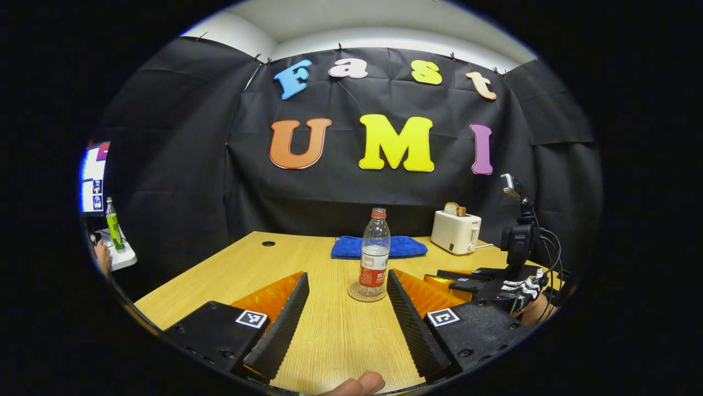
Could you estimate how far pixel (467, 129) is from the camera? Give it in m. 0.654 m or so.
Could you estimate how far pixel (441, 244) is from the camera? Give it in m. 0.595 m or so.
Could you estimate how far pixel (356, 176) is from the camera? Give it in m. 0.703 m or so.
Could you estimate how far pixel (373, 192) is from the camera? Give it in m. 0.700 m or so.
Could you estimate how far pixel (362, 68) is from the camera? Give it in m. 0.700 m or so.
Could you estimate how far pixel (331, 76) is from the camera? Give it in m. 0.709 m or so.
